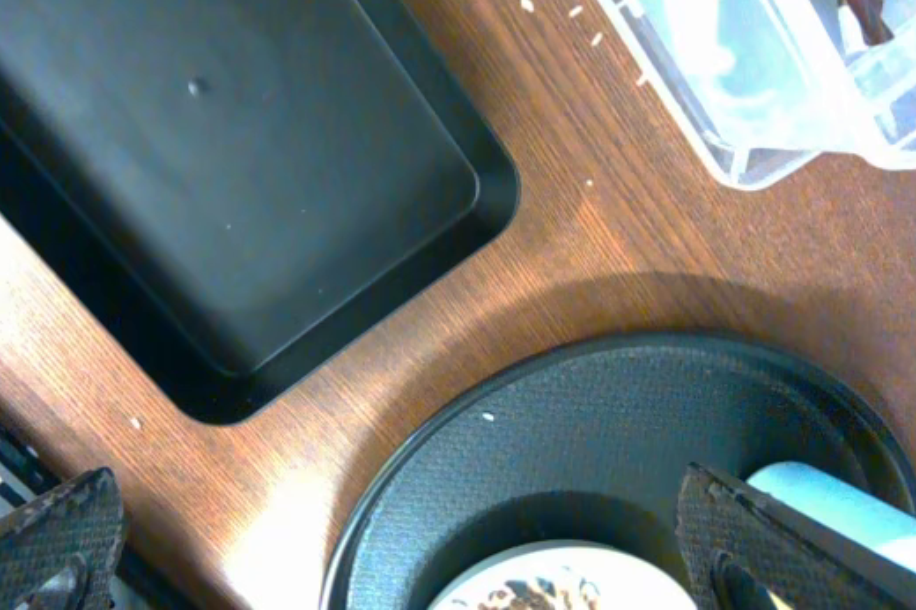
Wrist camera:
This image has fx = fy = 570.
Which way must the camera pan, left or right, for the black tray at (x=217, y=133) to arrive at the middle of the frame? -> left
If the frame stays fixed, which way must the picture move to put the black tray at (x=217, y=133) in the centre, left or right? -> right
